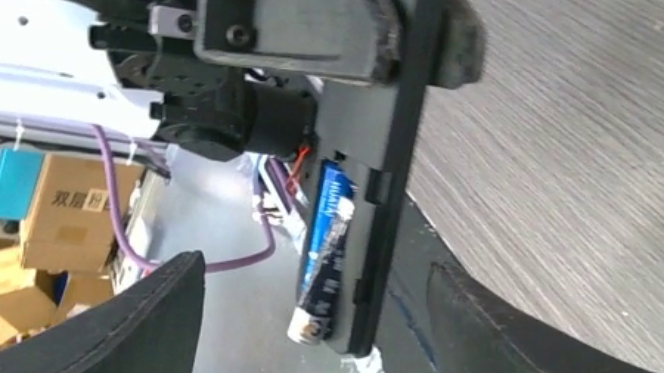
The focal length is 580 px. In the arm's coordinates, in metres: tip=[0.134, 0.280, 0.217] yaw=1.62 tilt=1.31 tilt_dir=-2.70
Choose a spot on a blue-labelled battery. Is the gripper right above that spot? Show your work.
Blue-labelled battery: at (334, 182)
Spot straight below the gripper: (332, 266)
Gap right in the image ~ 0.000 m
Gap up in the image ~ 0.023 m
Image right, in the arm's axes = (cos(yaw), sin(yaw)) = (cos(1.62), sin(1.62)) = (-0.049, 0.999)
Image up, in the arm's axes = (-sin(yaw), cos(yaw)) = (-0.999, -0.049)
Move = gap right * image right + gap up * image up = 0.000 * (-0.049, 0.999) + 0.023 * (-0.999, -0.049) = (-0.023, -0.001) m
Goal = tip + move = (0.134, 0.280) + (-0.023, -0.001) = (0.111, 0.279) m
Length of the move = sqrt((-0.023)**2 + (-0.001)**2) = 0.023 m
Lined up (within 0.02 m)? 0.023 >= 0.02, so no
